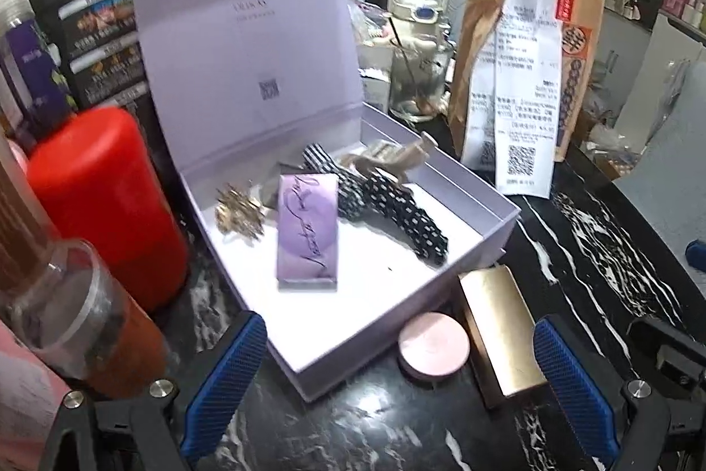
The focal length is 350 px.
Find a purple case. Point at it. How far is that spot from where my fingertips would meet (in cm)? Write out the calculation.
Where the fingertips would meet: at (396, 307), depth ~ 13.1 cm
Purple case: at (307, 230), depth ~ 27.9 cm
Ahead = object depth - fingertip depth = 27.9 - 13.1 = 14.8 cm
Right of the fingertips ~ -7.2 cm
Down from the fingertips ~ -2.4 cm
Total distance = sqrt(ahead**2 + right**2 + down**2) = sqrt(14.8**2 + (-7.2)**2 + (-2.4)**2) = 16.6 cm
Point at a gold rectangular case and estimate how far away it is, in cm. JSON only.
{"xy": [504, 333], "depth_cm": 22.8}
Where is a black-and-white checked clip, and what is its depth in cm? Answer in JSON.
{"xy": [398, 206], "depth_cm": 31.0}
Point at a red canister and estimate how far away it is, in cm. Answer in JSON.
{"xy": [109, 202], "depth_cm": 16.7}
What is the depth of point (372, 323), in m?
0.206
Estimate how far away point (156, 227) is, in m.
0.217
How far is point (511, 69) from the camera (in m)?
0.345
